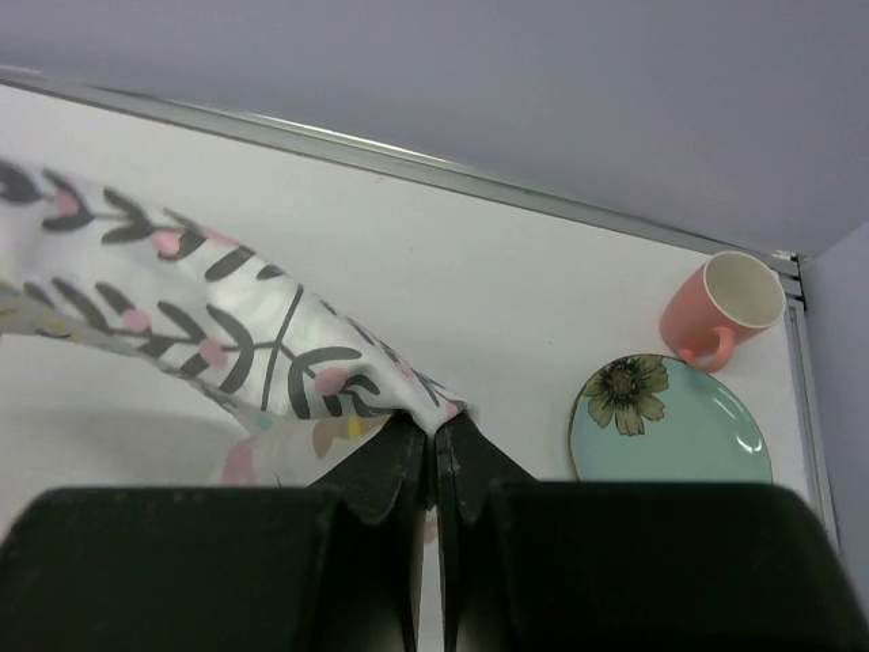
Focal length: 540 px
### Is the 1.4 inches opening of the gripper too small for the pink mug?
yes

### In this photo, which way must the teal plate at pixel [653, 417] travel vertically to reach the fabric at pixel [106, 270]: up or down?
up

### To bring the pink mug over to the teal plate at pixel [653, 417], does the robot need to move it down or up in the image?
down

### If the fabric at pixel [106, 270] stays put, which way does the teal plate at pixel [653, 417] go to reach it, right or left?
left

### Which side of the fabric at pixel [106, 270] is the pink mug on in the image, left or right?
right

### If the robot picked up the pink mug and carried it to the fabric at pixel [106, 270], would that object end up farther from the camera or closer to it than where it started?
closer

### To get the fabric at pixel [106, 270] over to the teal plate at pixel [653, 417], would it have to move closer to the camera or farther from the camera?
farther

